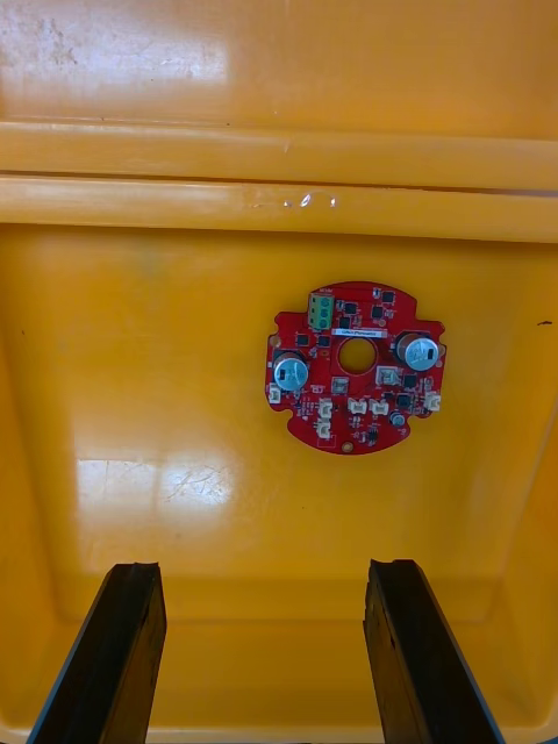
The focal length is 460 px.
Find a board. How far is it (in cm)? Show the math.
Pixel: (355, 367)
Edge pixels: (266, 363), (443, 373)
Apparent size = sqrt((443 - 266)^2 + (373 - 363)^2) = 177 px
Real size: about 9.0 cm
Distance from the camera = focal length * real size / apparent size = 460 * 9.0 / 177 = 23.4 cm
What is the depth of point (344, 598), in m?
0.308
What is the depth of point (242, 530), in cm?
28.3
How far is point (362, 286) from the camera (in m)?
0.222
